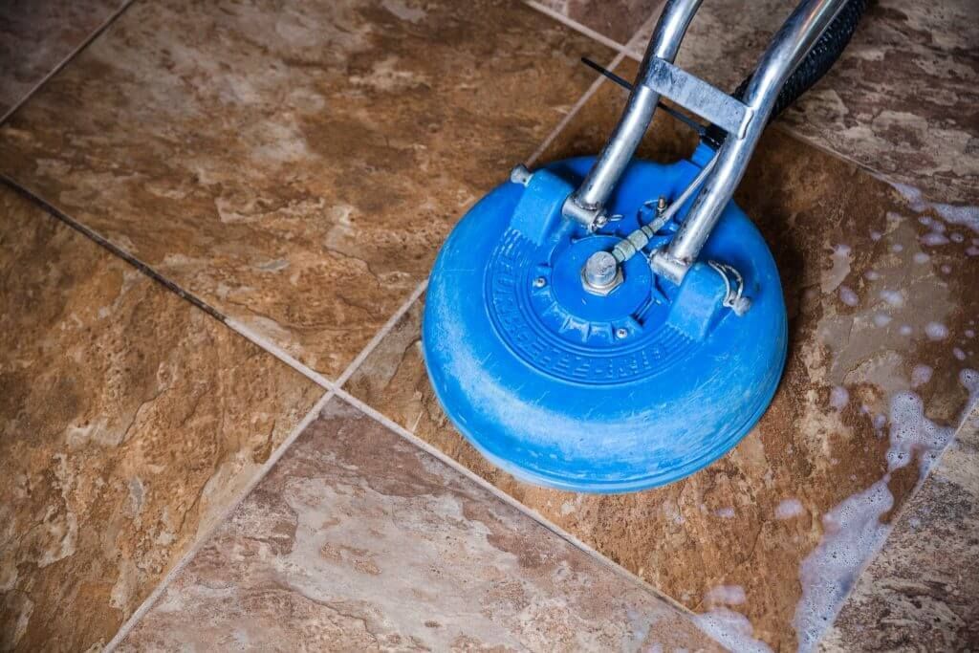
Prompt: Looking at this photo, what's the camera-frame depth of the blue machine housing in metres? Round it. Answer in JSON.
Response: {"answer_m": 1.3}

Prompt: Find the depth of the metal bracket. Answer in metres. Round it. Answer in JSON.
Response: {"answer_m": 1.1}

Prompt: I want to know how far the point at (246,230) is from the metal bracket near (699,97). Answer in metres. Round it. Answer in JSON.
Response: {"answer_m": 0.6}

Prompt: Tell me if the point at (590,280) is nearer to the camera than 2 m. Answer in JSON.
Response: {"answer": true}

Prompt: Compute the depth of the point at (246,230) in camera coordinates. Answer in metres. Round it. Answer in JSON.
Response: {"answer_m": 1.5}

